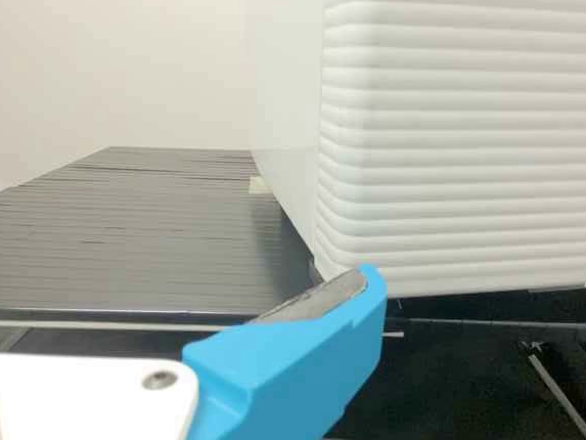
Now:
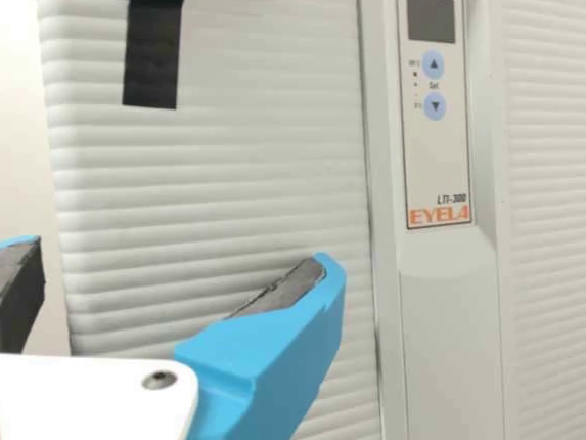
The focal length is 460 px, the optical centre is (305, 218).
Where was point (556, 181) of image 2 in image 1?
out of view
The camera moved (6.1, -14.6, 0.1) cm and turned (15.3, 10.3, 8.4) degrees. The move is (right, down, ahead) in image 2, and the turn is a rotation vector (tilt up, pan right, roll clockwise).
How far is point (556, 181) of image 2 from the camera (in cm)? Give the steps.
Same point in image 1: out of view, so can't triangulate
Estimated depth: about 20.9 cm
